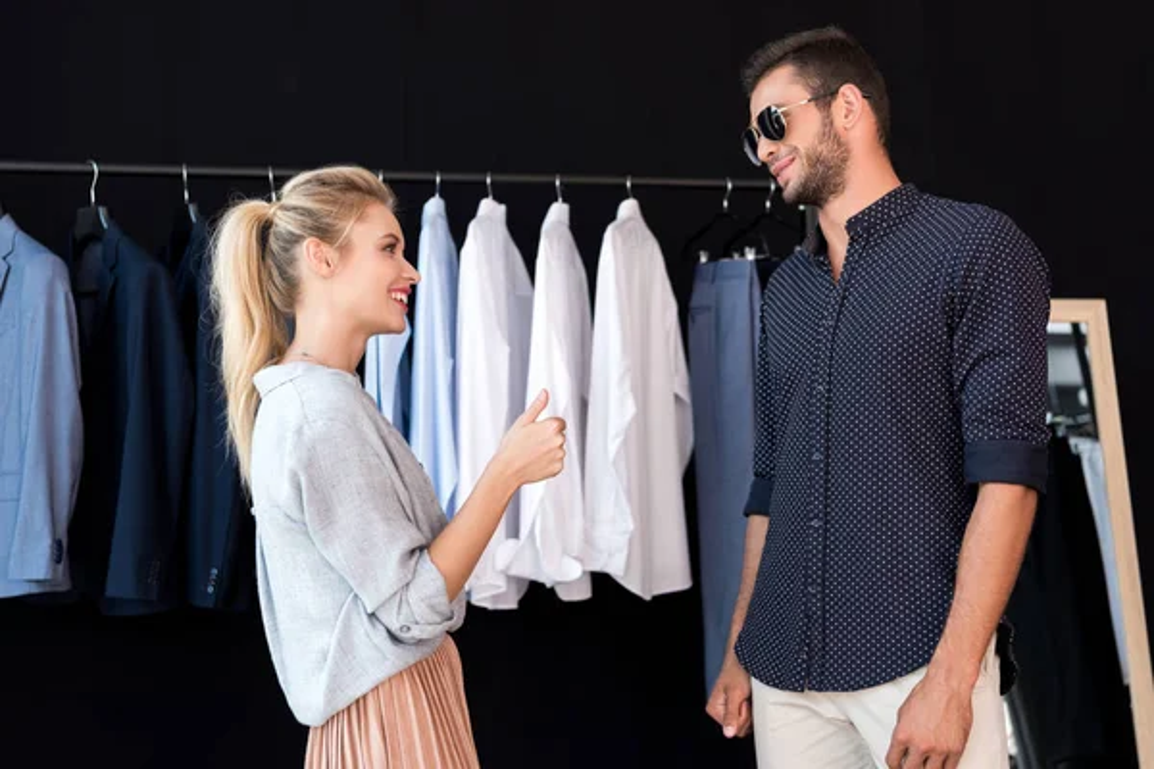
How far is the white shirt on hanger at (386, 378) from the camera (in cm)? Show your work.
Opposite edges: (407, 322), (403, 435)
Physical size ≈ 27.8 cm
Size in the image = √((407 - 403)² + (435 - 322)²) = 113 px
Focal length ≈ 1350 px
Depth = focal length × physical size / size in the image = 1350 × 27.8 / 113 = 332.1 cm
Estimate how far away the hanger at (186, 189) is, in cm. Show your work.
Opposite edges: (182, 164), (196, 223)
Physical size ≈ 15.4 cm
Size in the image = √((196 - 182)² + (223 - 164)²) = 61 px
Depth = focal length × physical size / size in the image = 1350 × 15.4 / 61 = 340.8 cm
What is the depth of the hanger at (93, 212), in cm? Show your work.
Opposite edges: (95, 161), (80, 245)
Physical size ≈ 21.3 cm
Size in the image = √((95 - 80)² + (245 - 161)²) = 85 px
Depth = focal length × physical size / size in the image = 1350 × 21.3 / 85 = 338.3 cm
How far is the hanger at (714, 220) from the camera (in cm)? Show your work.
Opposite edges: (736, 183), (686, 259)
Physical size ≈ 28.0 cm
Size in the image = √((736 - 686)² + (259 - 183)²) = 91 px
Depth = focal length × physical size / size in the image = 1350 × 28.0 / 91 = 415.4 cm
